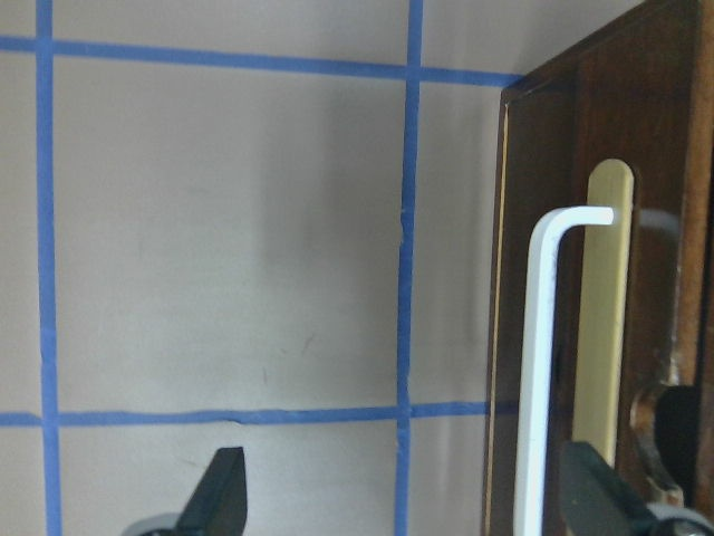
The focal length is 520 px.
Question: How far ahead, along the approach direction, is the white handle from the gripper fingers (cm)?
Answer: 7.9

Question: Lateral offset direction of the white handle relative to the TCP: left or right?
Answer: right

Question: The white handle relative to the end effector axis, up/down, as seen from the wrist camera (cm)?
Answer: up by 7.0

